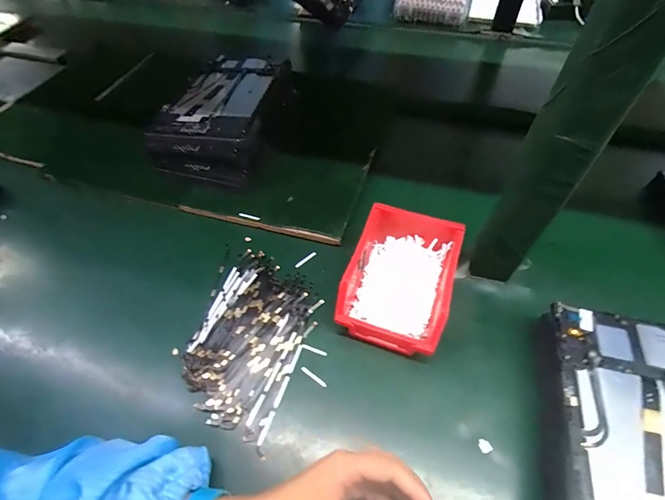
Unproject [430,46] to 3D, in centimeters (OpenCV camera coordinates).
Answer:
(23.3, -48.2, 85.9)

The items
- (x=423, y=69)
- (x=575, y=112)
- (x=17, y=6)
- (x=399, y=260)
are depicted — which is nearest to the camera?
(x=575, y=112)

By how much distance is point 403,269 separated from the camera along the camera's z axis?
16.67 inches

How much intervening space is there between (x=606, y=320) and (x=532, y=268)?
105mm

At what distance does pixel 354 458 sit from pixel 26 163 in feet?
2.103

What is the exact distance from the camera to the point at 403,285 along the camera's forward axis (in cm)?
41.7

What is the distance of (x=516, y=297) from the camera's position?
0.425 metres

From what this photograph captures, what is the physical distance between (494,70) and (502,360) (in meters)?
0.753

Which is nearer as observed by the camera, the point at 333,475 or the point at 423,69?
the point at 333,475

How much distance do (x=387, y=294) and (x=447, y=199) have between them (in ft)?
0.586

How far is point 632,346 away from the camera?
1.102 feet

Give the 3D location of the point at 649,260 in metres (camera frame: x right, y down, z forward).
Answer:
(0.402, 0.014, 0.459)

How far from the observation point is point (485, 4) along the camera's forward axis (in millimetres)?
886

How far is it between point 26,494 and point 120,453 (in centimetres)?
5.8

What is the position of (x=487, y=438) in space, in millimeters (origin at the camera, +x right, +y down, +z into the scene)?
(145, 177, 340)

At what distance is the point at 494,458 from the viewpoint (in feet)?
1.086

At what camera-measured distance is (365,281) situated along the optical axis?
422mm

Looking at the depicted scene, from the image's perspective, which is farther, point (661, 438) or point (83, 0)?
point (83, 0)

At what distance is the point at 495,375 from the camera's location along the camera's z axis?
374 mm

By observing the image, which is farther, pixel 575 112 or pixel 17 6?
pixel 17 6

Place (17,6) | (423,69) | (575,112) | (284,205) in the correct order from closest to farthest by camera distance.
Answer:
(575,112), (284,205), (423,69), (17,6)

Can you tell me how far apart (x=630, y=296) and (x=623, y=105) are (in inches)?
11.65

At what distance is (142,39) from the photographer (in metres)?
0.960
